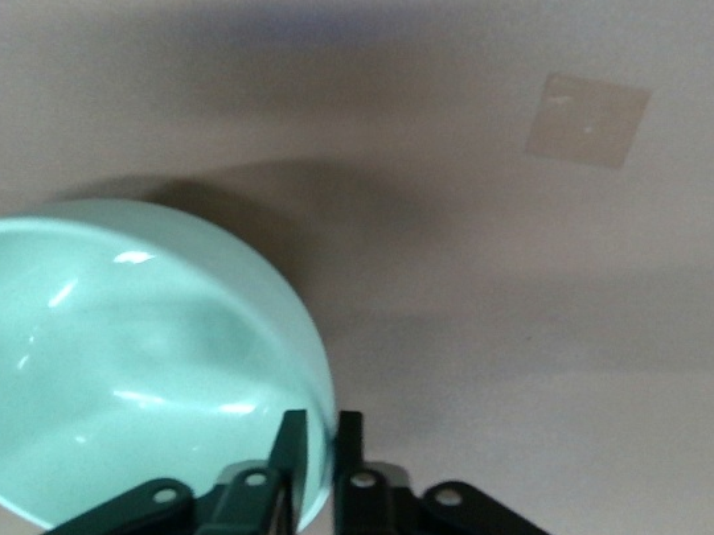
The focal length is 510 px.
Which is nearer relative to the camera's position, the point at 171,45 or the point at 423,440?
the point at 171,45

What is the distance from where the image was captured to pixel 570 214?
161 mm

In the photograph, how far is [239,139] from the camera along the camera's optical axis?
158 mm

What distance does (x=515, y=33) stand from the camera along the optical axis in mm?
136

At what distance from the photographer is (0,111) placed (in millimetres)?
160

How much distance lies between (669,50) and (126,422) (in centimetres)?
21.1

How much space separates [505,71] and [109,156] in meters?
0.126

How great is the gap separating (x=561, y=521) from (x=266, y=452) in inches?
5.71

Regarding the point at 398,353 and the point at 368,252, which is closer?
the point at 368,252

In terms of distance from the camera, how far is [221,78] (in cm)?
14.9

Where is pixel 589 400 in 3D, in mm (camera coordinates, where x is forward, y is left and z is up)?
(200, -91, -52)

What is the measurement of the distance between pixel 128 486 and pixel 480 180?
0.161 metres

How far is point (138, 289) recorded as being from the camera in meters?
0.177

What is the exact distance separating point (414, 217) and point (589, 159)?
0.055 metres

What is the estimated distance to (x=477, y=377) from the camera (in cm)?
19.8

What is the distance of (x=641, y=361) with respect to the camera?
188mm

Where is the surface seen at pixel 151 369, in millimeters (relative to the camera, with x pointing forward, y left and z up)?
(189, 76, -38)

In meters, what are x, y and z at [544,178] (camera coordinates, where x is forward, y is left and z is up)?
(0.156, -0.057, 0.027)

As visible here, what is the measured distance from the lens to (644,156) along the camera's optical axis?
0.491ft

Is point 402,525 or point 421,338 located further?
point 421,338

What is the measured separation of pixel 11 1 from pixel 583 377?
0.736ft

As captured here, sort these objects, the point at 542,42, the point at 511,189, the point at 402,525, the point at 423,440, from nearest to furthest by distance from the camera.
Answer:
the point at 402,525 < the point at 542,42 < the point at 511,189 < the point at 423,440

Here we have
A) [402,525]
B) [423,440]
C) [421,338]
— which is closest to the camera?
[402,525]
